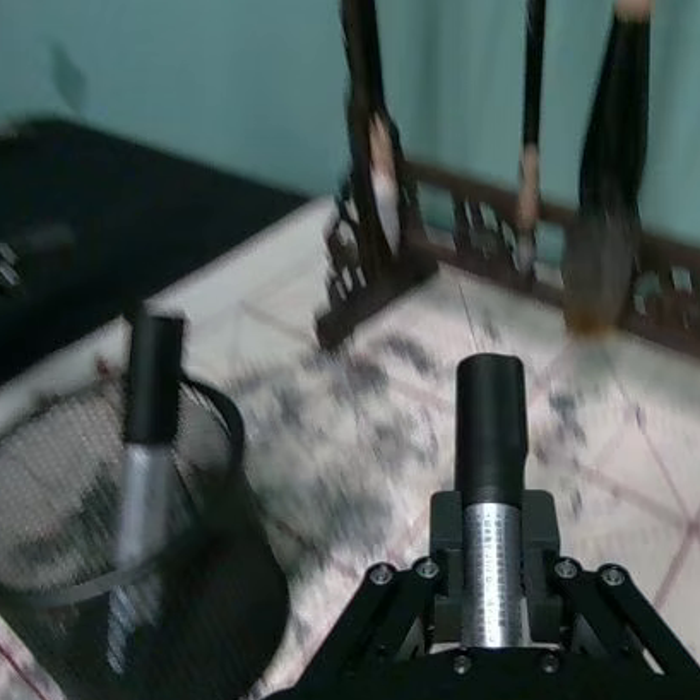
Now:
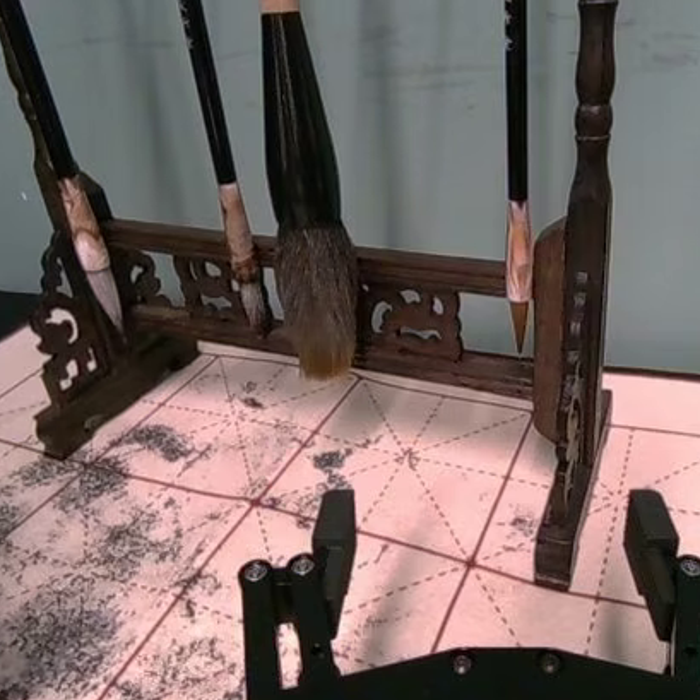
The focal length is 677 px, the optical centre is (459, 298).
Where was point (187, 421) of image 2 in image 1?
[434, 339]
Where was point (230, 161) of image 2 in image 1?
[536, 129]
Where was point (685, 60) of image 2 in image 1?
out of view
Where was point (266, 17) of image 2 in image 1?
[619, 20]
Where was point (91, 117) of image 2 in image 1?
hidden
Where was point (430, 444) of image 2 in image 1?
[657, 404]
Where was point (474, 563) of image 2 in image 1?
[697, 531]
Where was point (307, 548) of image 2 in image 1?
[545, 480]
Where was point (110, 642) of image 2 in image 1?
[386, 520]
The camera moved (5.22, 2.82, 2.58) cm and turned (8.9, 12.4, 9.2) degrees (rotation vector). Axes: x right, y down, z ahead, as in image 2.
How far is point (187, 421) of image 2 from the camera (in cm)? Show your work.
Same point in image 1: (434, 339)
Lens distortion: small
Corrected for the turn = (434, 339) rotated by (-8.9, -12.4, -9.2) degrees = (298, 465)
Shift in x = 298 − 187 = 111 px
Pixels from centre = 298 − 459 = -161 px
Depth = (focal length × move right − pixels from centre × move ahead) ÷ shift = (677 × 5.22 − (-161) × 2.58) ÷ 111 = (3533.94 − (-415.38)) ÷ 111 = 3949.32 ÷ 111 = 35.6 cm
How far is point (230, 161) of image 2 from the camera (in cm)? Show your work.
Same point in image 1: (536, 129)
Lens distortion: small
Corrected for the turn = (536, 129) rotated by (-8.9, -12.4, -9.2) degrees = (370, 239)
Shift in x = 370 − 230 = 140 px
Pixels from centre = 370 − 459 = -89 px
Depth = (focal length × move right − pixels from centre × move ahead) ÷ shift = (677 × 5.22 − (-89) × 2.58) ÷ 140 = (3533.94 − (-229.62)) ÷ 140 = 3763.56 ÷ 140 = 26.9 cm
